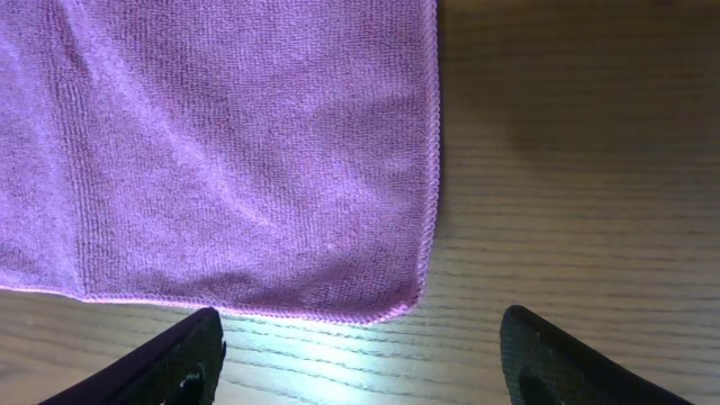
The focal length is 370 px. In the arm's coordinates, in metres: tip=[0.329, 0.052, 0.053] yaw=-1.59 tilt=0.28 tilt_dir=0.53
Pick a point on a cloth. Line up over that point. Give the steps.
Cloth: pixel (218, 124)
Going straight down, the gripper lands at: (376, 264)
Error right in the image ≈ -0.067 m
Error up in the image ≈ 0.055 m
Image right, in the arm's axes = (cos(yaw), sin(yaw)) = (cos(-1.59), sin(-1.59)) = (-0.019, -1.000)
Image up, in the arm's axes = (-sin(yaw), cos(yaw)) = (1.000, -0.019)
Move = error right × image right + error up × image up = -0.067 × (-0.019, -1.000) + 0.055 × (1.000, -0.019) = (0.056, 0.066) m
Goal = tip + move = (0.329, 0.052) + (0.056, 0.066) = (0.385, 0.118) m
Length of the move = √(0.056² + 0.066²) = 0.087 m
Already lined up (within 0.02 m)? 0.087 ≥ 0.02, so no
